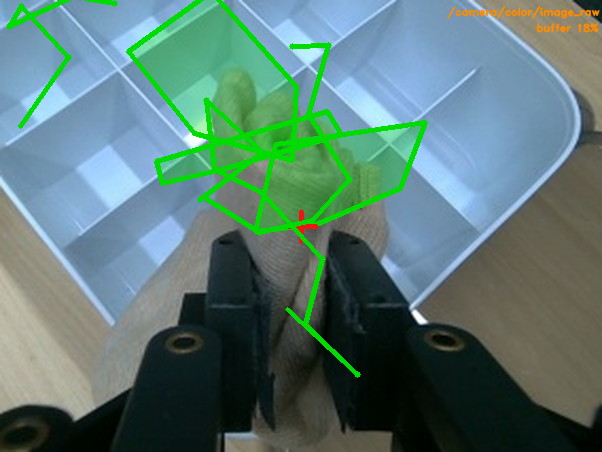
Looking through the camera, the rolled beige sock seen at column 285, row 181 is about 0.084 m away.
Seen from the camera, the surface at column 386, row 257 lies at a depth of 0.282 m.
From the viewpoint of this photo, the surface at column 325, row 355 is 0.092 m away.
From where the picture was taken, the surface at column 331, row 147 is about 0.097 m away.
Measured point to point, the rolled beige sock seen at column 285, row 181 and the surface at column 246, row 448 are 0.203 m apart.
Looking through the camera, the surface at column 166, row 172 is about 0.223 m away.
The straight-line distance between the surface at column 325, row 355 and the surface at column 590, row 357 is 0.255 m.
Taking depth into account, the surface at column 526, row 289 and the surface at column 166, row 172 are 0.221 m apart.
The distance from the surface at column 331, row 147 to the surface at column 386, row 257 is 0.194 m.
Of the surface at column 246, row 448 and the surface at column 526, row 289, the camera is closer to the surface at column 246, row 448.
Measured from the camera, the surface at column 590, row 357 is 0.284 m away.
